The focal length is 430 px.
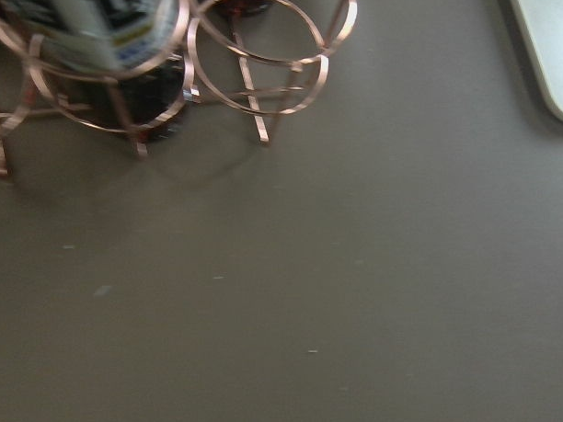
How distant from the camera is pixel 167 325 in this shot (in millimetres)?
271

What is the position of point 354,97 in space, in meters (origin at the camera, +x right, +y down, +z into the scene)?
(0.057, -0.089, 0.336)

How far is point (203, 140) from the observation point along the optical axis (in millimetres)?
302

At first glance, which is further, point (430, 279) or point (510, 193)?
point (510, 193)

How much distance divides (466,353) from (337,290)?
0.358ft

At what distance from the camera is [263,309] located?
11.27 inches

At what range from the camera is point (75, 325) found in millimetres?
260

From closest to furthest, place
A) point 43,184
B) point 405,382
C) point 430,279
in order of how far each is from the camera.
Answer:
point 43,184, point 405,382, point 430,279

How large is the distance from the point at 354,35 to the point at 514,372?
29.0cm

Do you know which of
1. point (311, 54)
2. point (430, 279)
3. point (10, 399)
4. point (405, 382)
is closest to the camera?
point (10, 399)

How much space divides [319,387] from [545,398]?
180 millimetres

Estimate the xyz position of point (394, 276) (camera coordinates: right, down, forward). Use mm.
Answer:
(82, 48, 311)

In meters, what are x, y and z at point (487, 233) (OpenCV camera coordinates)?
(0.163, 0.017, 0.336)

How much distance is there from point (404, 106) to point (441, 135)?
38 mm

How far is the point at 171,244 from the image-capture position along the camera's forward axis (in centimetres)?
28.2

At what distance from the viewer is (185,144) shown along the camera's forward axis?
0.30 metres

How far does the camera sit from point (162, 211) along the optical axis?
285 millimetres

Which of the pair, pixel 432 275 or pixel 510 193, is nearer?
pixel 432 275

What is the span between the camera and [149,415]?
0.26m

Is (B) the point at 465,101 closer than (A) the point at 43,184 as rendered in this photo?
No

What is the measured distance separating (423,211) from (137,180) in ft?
0.69

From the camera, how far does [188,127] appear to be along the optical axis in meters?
0.30

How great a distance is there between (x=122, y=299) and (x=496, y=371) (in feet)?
0.89
